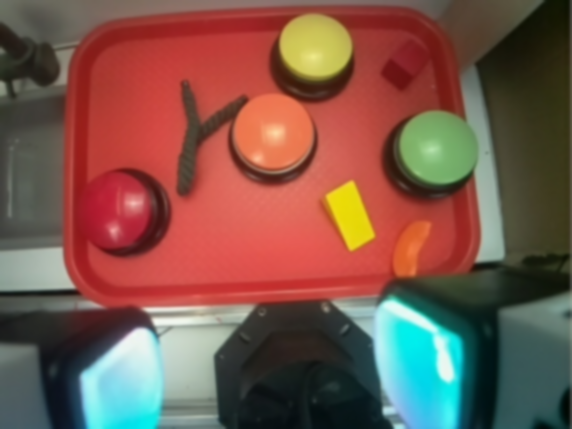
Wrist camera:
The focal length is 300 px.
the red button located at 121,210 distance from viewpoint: 0.252m
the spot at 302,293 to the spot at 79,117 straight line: 0.277m
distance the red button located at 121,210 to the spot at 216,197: 0.086m
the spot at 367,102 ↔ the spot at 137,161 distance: 0.241m
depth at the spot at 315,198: 0.290m
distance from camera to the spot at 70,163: 0.271m
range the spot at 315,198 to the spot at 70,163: 0.238m
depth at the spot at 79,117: 0.282m
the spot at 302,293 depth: 0.268m
